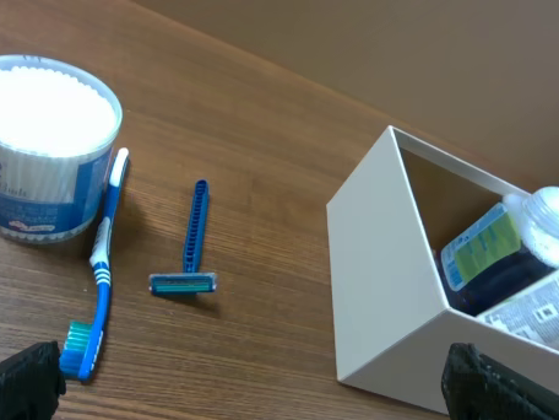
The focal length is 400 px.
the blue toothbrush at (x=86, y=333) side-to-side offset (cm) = 9.3 to the left
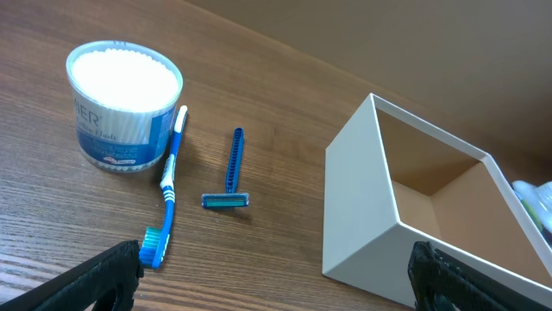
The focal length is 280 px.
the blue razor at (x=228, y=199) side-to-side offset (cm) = 4.4 to the left
